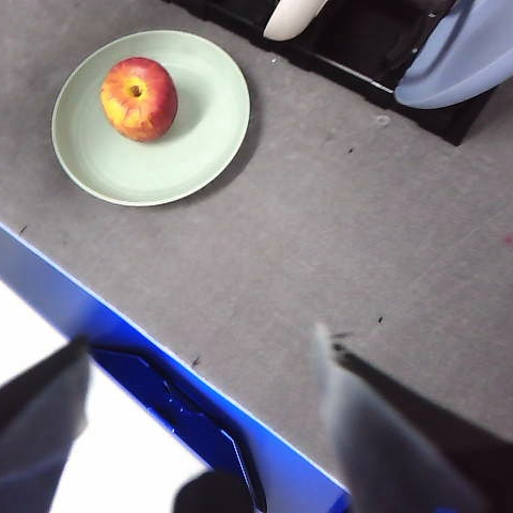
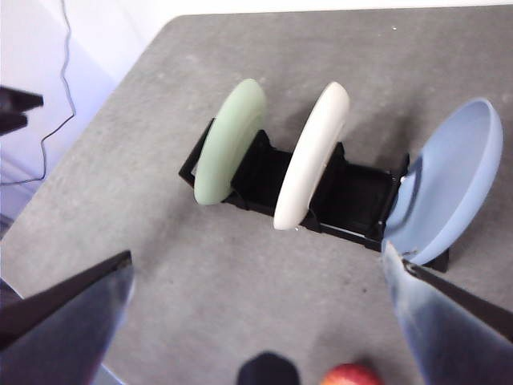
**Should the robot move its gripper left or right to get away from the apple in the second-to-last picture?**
Right.

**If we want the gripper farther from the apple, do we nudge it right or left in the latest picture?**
Left.

